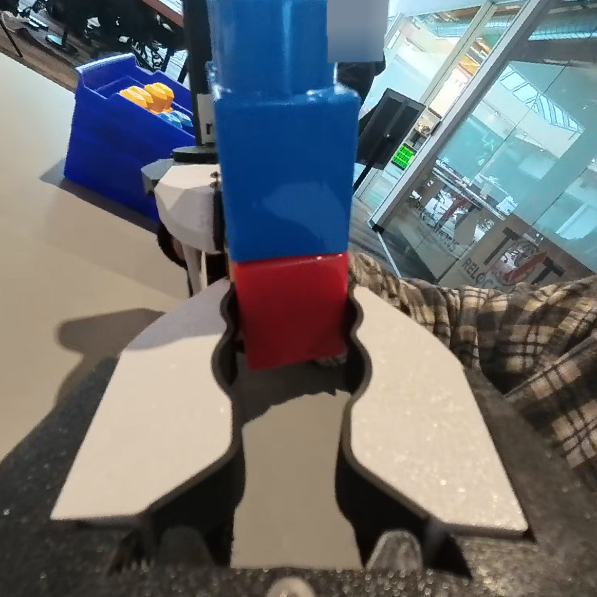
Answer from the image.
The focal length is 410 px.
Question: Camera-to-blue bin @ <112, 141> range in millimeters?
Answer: It's about 398 millimeters away.

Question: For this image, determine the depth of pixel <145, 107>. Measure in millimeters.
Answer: About 416 millimeters.

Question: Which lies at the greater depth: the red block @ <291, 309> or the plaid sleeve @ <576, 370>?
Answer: The plaid sleeve, it's more distant.

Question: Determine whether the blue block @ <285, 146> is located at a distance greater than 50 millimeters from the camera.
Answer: yep

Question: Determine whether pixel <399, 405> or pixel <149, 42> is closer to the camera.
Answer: Going with pixel <399, 405>.

